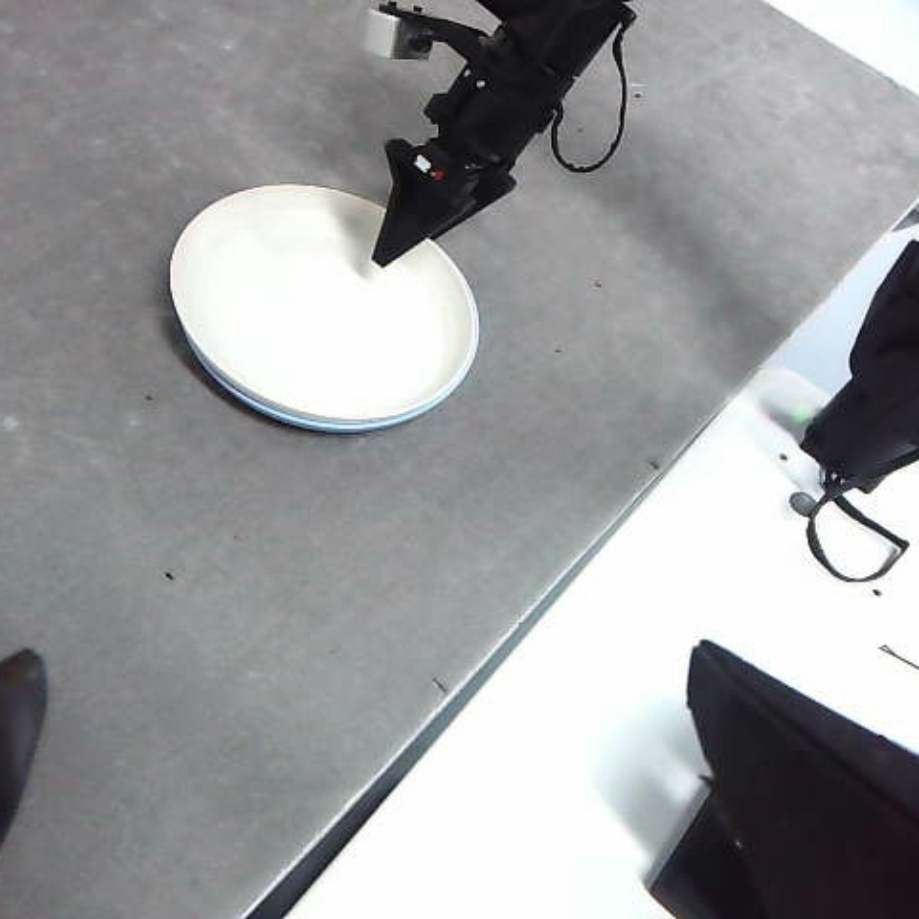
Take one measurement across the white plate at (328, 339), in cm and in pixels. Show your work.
Actual size ≈ 20.5 cm
Edge pixels: (191, 223), (446, 393)
Size in pixels = √((446 − 191)² + (393 − 223)²) = 306 px
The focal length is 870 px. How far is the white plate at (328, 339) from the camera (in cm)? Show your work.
Depth = focal length × actual size / size in pixels = 870 × 20.5 / 306 = 58.3 cm
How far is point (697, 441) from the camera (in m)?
0.603
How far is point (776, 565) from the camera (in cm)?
54.4
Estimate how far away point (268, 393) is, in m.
0.534
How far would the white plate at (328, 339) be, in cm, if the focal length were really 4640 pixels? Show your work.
Depth = focal length × actual size / size in pixels = 4640 × 20.5 / 306 = 310.8 cm
